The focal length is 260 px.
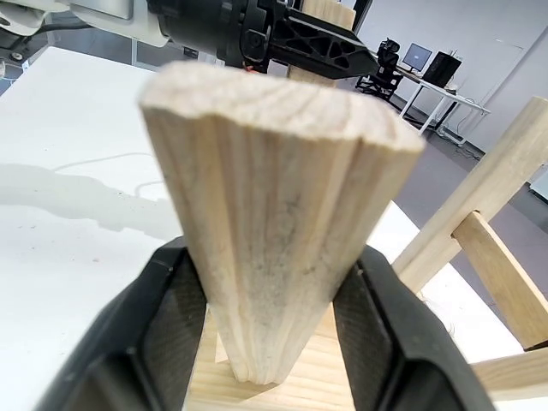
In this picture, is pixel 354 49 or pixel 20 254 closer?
pixel 354 49

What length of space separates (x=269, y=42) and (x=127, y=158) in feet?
0.932

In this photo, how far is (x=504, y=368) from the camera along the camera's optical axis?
0.147 m

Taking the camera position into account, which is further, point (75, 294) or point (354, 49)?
point (75, 294)

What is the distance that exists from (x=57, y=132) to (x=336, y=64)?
0.379 metres

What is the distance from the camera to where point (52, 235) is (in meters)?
0.246

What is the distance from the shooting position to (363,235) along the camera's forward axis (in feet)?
0.198

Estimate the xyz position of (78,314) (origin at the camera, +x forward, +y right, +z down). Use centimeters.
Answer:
(20.7, -15.5, 7.5)

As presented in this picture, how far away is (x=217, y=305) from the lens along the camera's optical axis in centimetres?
8.2

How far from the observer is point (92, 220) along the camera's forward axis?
27.1 cm

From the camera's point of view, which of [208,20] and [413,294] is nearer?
[413,294]

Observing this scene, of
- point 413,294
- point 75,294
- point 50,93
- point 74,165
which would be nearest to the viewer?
point 413,294

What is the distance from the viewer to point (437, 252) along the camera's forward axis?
22.6 centimetres

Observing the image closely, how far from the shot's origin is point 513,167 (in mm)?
181

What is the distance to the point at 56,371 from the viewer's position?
0.177m

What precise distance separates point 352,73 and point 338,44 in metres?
0.018

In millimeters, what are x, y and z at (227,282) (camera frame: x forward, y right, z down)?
(72, -13, 18)

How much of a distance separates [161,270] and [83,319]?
0.199 meters

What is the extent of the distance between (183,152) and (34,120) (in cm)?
44.6

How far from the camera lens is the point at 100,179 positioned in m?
0.315

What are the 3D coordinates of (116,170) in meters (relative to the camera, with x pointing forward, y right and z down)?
(0.334, -0.200, -0.064)

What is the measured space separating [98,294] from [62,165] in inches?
7.37

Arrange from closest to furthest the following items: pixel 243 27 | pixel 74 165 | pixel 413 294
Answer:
1. pixel 413 294
2. pixel 243 27
3. pixel 74 165
